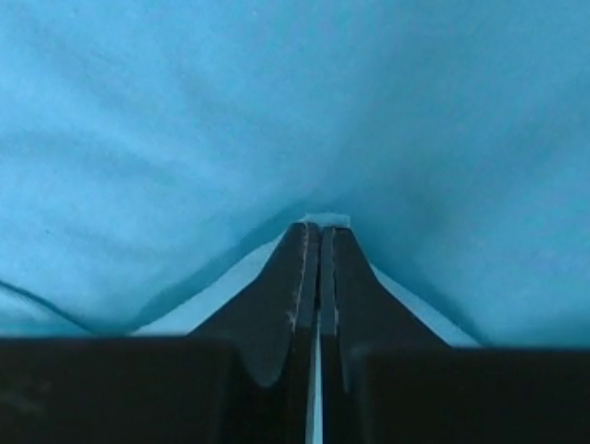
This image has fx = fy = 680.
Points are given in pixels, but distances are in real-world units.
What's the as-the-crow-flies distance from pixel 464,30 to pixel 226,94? About 0.058 m.
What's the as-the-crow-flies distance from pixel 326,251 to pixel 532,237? About 0.067 m.
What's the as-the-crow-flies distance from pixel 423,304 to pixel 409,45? About 0.067 m.
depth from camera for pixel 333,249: About 0.126 m.
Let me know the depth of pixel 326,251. About 0.126 m.
